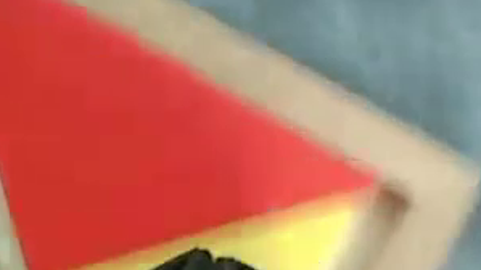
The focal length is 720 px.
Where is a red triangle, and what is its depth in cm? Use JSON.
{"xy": [124, 155], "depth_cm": 13.4}
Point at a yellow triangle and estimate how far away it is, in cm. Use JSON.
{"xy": [293, 243], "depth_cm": 13.4}
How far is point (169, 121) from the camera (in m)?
0.133
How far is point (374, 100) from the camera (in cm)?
13.9
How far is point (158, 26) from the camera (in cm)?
13.3
